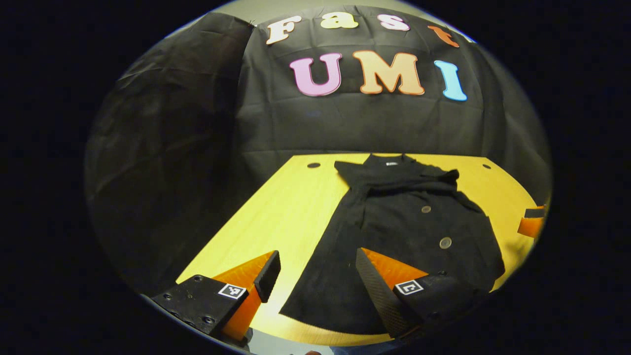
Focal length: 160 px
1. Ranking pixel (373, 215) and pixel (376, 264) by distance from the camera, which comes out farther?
Pixel (373, 215).
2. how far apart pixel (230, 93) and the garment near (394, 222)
101.2 cm.
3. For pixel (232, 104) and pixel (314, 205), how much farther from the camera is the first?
37.8 cm.
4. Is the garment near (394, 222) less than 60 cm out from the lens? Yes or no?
Yes.
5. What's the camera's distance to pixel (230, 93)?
68.4 cm.
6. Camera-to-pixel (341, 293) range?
14.3 cm.
